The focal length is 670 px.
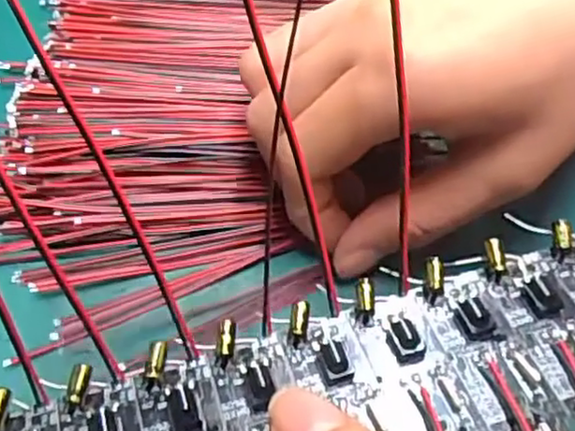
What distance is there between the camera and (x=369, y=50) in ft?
0.554

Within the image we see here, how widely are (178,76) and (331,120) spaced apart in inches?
3.10

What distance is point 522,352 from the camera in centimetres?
14.4

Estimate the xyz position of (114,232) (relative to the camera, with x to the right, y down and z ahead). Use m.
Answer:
(-0.053, 0.005, 0.203)

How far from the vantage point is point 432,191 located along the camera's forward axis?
0.186 meters

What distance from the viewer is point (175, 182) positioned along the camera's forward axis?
21.2 cm

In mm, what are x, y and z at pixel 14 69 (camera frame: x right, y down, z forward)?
(-100, -54, 235)

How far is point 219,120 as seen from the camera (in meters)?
0.221

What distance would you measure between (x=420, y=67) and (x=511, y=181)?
4.5 centimetres

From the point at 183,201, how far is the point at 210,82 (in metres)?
0.045

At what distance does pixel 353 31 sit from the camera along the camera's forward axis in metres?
0.172

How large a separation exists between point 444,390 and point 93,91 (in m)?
0.144

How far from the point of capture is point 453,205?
7.37 inches

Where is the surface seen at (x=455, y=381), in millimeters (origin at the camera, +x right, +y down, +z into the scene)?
(33, 33, 141)

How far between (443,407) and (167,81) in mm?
141

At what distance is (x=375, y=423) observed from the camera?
0.135 meters

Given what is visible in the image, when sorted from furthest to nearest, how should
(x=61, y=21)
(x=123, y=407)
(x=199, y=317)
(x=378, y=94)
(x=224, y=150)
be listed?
(x=61, y=21) → (x=224, y=150) → (x=199, y=317) → (x=378, y=94) → (x=123, y=407)

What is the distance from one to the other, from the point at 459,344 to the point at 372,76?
0.216 ft

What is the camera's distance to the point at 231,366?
141mm

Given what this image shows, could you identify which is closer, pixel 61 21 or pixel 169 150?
pixel 169 150

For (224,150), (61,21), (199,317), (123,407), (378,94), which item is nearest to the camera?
(123,407)

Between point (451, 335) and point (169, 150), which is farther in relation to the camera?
point (169, 150)

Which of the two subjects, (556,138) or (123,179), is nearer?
(556,138)
